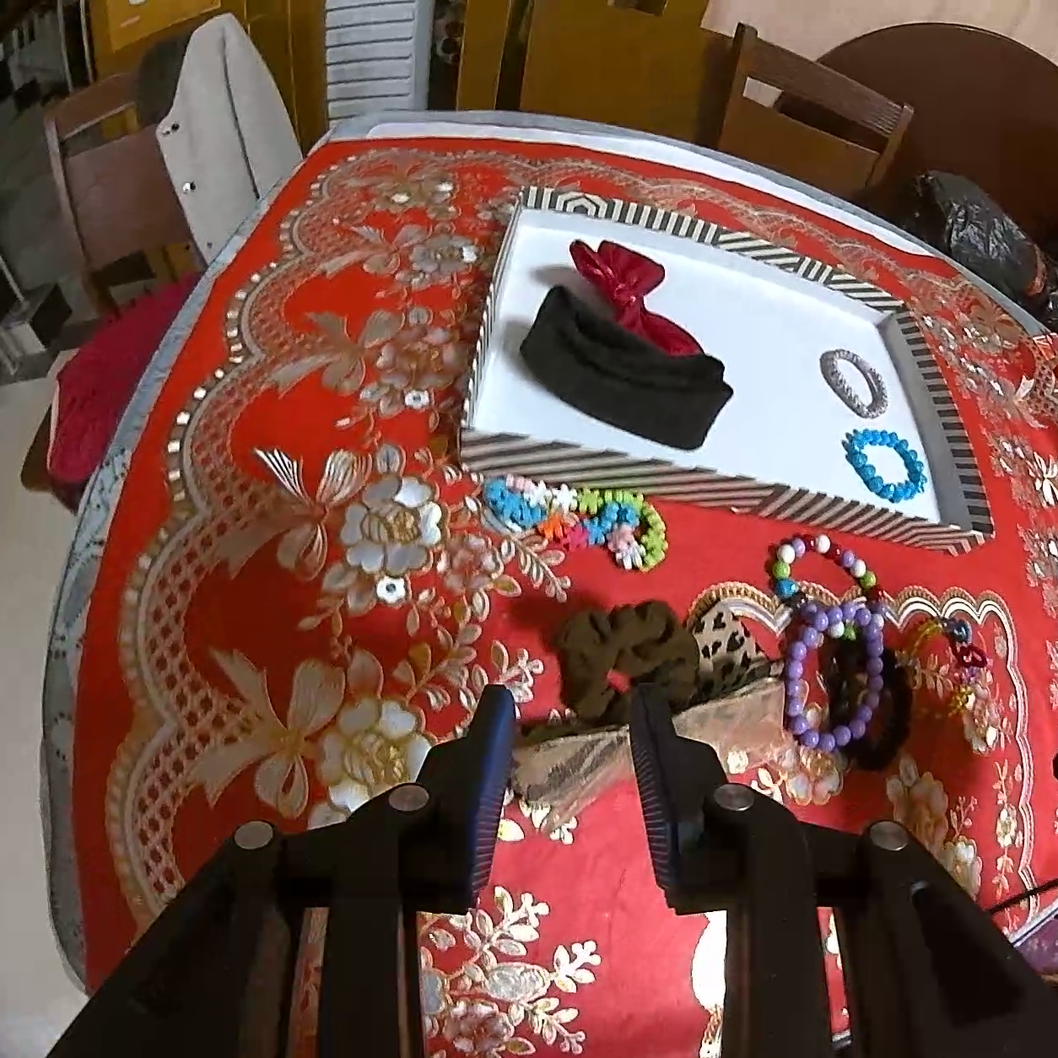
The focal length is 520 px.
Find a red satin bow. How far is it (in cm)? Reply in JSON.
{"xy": [623, 276], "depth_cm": 28.9}
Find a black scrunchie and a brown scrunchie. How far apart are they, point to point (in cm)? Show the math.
Black scrunchie: at (599, 367), depth ≈ 23.2 cm
Brown scrunchie: at (641, 641), depth ≈ 21.1 cm
Gap across the image ≈ 12.6 cm
Depth gap = 23.2 - 21.1 = 2.1 cm
Total distance = sqrt(gap across the image^2 + depth gap^2) = sqrt(12.6^2 + 2.1^2) = 12.8 cm
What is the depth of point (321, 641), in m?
0.201
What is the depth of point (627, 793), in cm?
20.3
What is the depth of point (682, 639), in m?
0.214
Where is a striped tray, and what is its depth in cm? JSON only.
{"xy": [768, 462], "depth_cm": 27.9}
